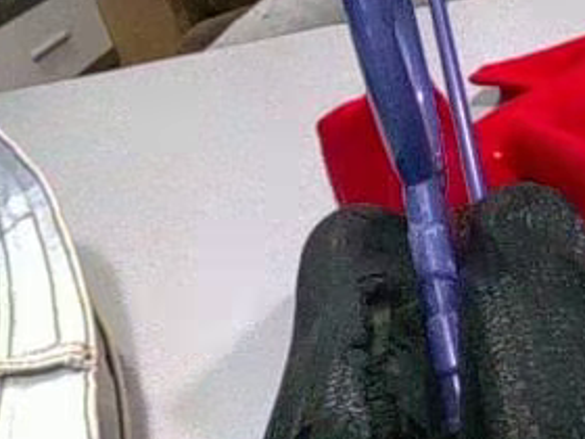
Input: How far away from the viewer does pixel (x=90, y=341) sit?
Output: 25.2 cm
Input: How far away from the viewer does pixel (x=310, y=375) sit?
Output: 6.7 cm
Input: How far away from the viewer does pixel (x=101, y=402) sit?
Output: 24.8 cm
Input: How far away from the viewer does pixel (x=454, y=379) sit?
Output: 6.8 cm
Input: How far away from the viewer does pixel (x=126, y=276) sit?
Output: 33.9 cm
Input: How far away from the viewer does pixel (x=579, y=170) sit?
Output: 21.7 cm
